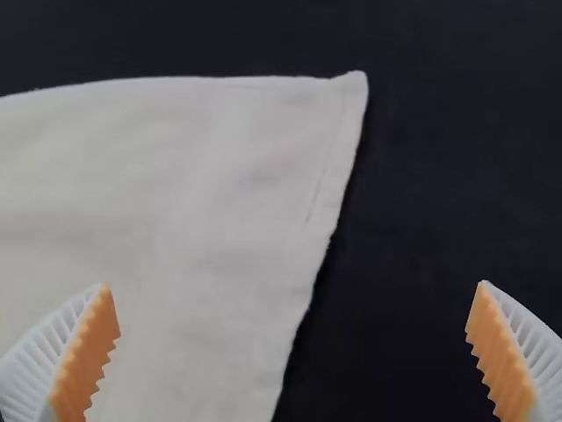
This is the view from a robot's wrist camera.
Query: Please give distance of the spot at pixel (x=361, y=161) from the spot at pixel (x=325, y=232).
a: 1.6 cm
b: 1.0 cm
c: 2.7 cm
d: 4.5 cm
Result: d: 4.5 cm
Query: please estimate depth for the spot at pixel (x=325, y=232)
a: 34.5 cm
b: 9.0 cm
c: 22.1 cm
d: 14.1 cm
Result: c: 22.1 cm
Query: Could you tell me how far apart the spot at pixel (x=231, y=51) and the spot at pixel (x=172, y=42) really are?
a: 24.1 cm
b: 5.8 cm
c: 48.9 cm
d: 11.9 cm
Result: b: 5.8 cm
